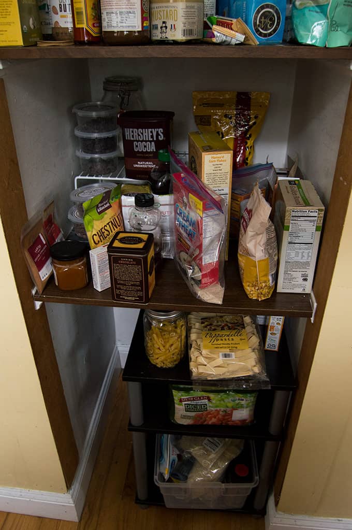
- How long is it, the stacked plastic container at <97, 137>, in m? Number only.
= 0.17
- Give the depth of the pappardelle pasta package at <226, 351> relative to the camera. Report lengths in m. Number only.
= 1.40
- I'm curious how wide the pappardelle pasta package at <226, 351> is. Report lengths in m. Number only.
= 0.17
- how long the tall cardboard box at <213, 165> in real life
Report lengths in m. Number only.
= 0.26
